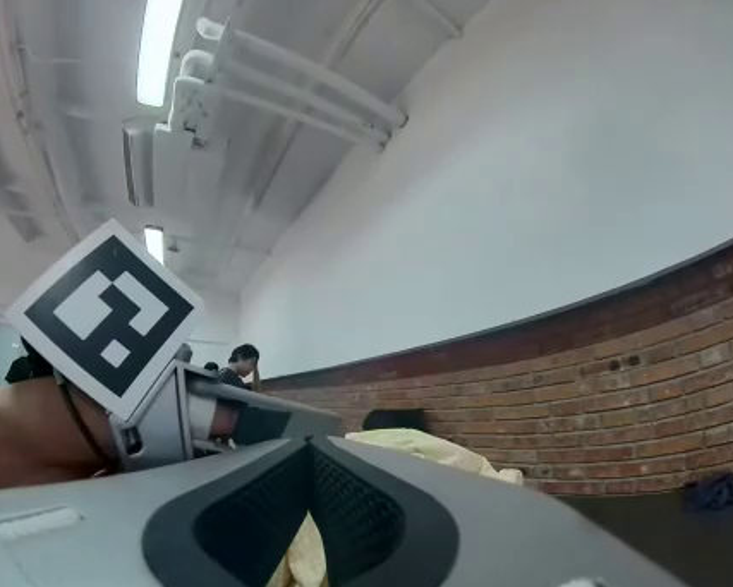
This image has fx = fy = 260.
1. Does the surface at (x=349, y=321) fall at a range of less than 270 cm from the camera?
yes
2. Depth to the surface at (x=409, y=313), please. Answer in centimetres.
I'd say 138.1 cm.
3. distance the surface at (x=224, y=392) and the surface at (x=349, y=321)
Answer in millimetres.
Around 1651 mm.
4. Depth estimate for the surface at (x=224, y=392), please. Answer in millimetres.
Approximately 119 mm.
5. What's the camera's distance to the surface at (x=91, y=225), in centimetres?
About 232.6 cm from the camera.
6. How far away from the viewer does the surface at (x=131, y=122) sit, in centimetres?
Roughly 113.4 cm.
